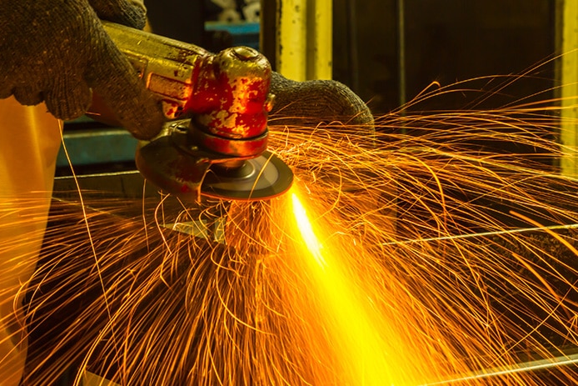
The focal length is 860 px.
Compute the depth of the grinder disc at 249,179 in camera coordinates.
It's about 59.7 cm away.
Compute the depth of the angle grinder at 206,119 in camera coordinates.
It's about 58.7 cm away.
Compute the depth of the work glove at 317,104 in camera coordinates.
It's about 75.6 cm away.
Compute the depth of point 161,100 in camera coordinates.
It's about 59.1 cm away.
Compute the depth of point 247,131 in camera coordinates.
It's about 58.5 cm away.
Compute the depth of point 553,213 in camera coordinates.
It's about 97.1 cm away.
